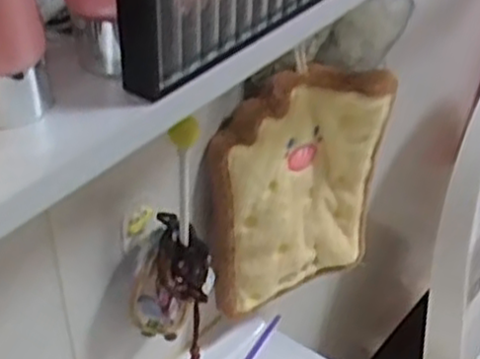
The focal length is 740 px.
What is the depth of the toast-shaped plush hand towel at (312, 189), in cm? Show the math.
Edges: (312, 64), (263, 305)
Real size ≈ 20.3 cm
Size in pixels = √((312 - 263)² + (305 - 64)²) = 246 px
Distance from the camera = focal length · real size / size in pixels = 740 · 20.3 / 246 = 61.1 cm
